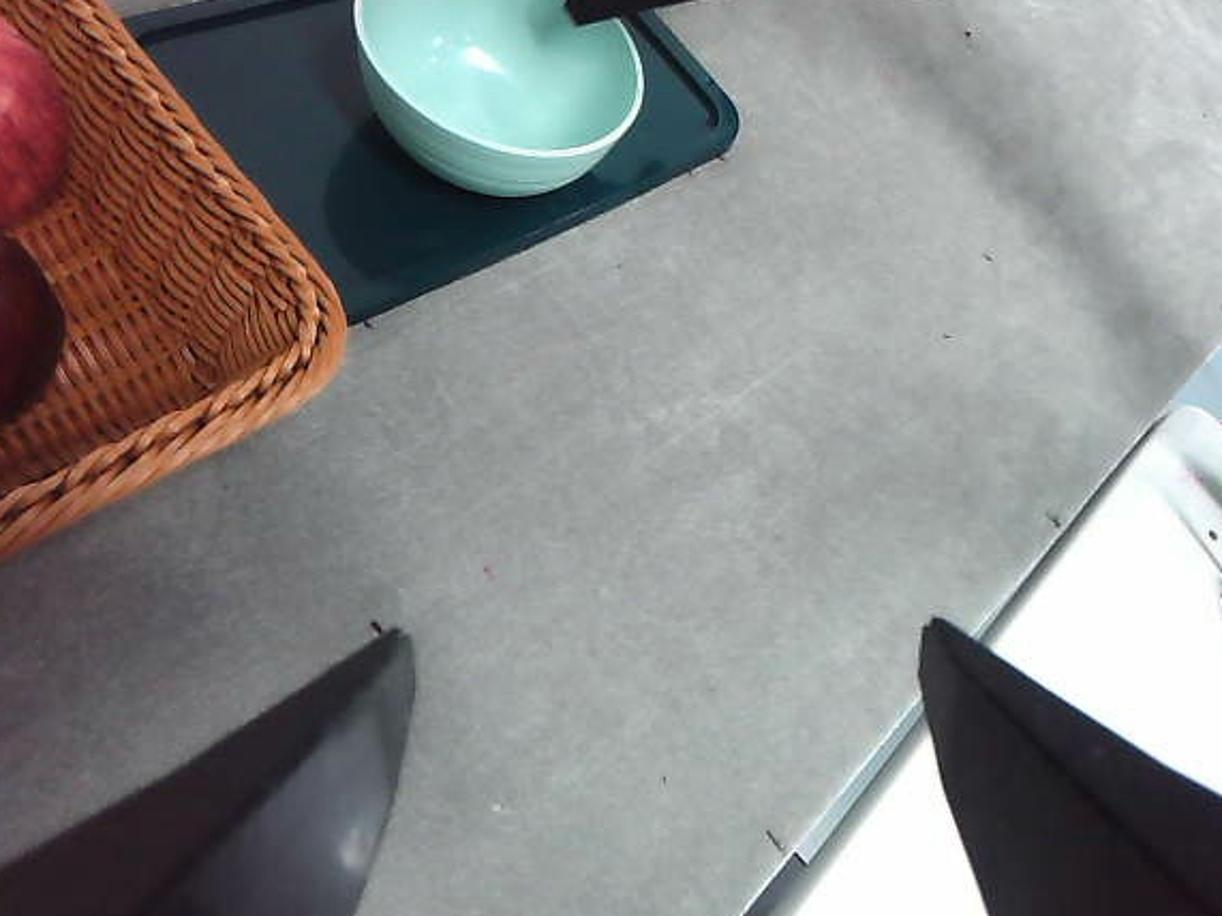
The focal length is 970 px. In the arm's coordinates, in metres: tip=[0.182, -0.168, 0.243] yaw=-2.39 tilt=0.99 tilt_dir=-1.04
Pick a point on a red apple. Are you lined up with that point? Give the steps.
Red apple: pixel (20, 118)
Where the gripper would land, going straight down: (444, 908)
Gap right in the image ~ -0.167 m
Gap up in the image ~ 0.198 m
Image right, in the arm's axes = (cos(yaw), sin(yaw)) = (cos(-2.39), sin(-2.39)) = (-0.731, -0.683)
Image up, in the arm's axes = (-sin(yaw), cos(yaw)) = (0.683, -0.731)
Move = gap right * image right + gap up * image up = -0.167 * (-0.731, -0.683) + 0.198 * (0.683, -0.731) = (0.257, -0.031) m
Goal = tip + move = (0.182, -0.168) + (0.257, -0.031) = (0.439, -0.199) m
Distance to move = sqrt(0.257**2 + (-0.031)**2) = 0.259 m
Lined up (within 0.02 m)? 0.259 >= 0.02, so no
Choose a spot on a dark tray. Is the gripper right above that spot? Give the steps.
Dark tray: pixel (262, 63)
Where the gripper would land, going straight down: (444, 908)
Gap right in the image ~ -0.125 m
Gap up in the image ~ 0.323 m
Image right, in the arm's axes = (cos(yaw), sin(yaw)) = (cos(-2.39), sin(-2.39)) = (-0.731, -0.683)
Image up, in the arm's axes = (-sin(yaw), cos(yaw)) = (0.683, -0.731)
Move = gap right * image right + gap up * image up = -0.125 * (-0.731, -0.683) + 0.323 * (0.683, -0.731) = (0.312, -0.151) m
Goal = tip + move = (0.182, -0.168) + (0.312, -0.151) = (0.494, -0.319) m
Distance to move = sqrt(0.312**2 + (-0.151)**2) = 0.347 m
Lined up (within 0.02 m)? 0.347 >= 0.02, so no
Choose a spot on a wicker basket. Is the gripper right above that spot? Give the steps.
Wicker basket: pixel (206, 315)
Where the gripper would land, going straight down: (444, 908)
Gap right in the image ~ -0.109 m
Gap up in the image ~ 0.173 m
Image right, in the arm's axes = (cos(yaw), sin(yaw)) = (cos(-2.39), sin(-2.39)) = (-0.731, -0.683)
Image up, in the arm's axes = (-sin(yaw), cos(yaw)) = (0.683, -0.731)
Move = gap right * image right + gap up * image up = -0.109 * (-0.731, -0.683) + 0.173 * (0.683, -0.731) = (0.198, -0.052) m
Goal = tip + move = (0.182, -0.168) + (0.198, -0.052) = (0.380, -0.220) m
Distance to move = sqrt(0.198**2 + (-0.052)**2) = 0.205 m
Lined up (within 0.02 m)? 0.205 >= 0.02, so no
